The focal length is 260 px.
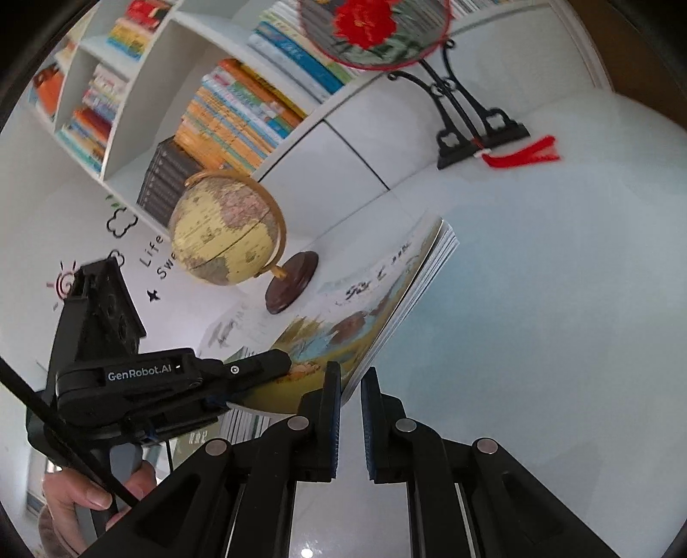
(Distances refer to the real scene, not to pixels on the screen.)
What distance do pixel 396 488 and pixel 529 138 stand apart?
41.6 centimetres

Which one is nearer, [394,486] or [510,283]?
[394,486]

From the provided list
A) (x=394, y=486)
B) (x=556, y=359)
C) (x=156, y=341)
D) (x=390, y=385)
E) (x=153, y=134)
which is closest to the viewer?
(x=556, y=359)

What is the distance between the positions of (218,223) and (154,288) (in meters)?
1.59

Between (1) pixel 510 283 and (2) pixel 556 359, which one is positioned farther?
(1) pixel 510 283

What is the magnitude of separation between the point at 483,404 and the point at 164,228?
0.76 m

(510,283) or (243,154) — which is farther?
(243,154)

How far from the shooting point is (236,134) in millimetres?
412

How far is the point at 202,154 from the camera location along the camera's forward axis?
0.45 meters

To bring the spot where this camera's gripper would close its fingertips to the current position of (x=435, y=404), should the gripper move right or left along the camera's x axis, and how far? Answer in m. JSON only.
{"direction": "right", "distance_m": 0.060}

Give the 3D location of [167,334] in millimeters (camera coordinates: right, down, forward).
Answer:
(-1176, 197, 1435)

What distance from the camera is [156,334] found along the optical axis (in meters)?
1.38

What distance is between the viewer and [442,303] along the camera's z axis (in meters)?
0.22

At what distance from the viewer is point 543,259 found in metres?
0.16

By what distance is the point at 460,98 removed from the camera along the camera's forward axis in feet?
0.85

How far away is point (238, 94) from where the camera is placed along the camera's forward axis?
347 millimetres

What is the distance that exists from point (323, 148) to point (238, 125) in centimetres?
19.2

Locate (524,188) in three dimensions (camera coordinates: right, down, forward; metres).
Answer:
(0.184, -0.121, 0.210)

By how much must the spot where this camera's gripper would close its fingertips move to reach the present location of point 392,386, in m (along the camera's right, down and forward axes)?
(0.035, 0.029, 0.073)

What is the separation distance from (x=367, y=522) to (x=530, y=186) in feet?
1.09

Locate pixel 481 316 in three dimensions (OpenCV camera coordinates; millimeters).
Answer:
(101, 9, 181)

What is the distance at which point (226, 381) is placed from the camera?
0.442ft

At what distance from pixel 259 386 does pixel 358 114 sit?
405 mm

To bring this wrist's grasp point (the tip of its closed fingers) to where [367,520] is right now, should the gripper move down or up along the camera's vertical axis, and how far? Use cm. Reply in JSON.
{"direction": "down", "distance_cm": 11.5}

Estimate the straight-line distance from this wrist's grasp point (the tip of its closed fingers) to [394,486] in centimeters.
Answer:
9.4

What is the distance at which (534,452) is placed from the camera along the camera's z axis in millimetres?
101

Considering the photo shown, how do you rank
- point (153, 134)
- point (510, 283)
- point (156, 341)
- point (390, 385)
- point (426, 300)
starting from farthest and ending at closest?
point (156, 341) > point (153, 134) > point (426, 300) > point (390, 385) > point (510, 283)
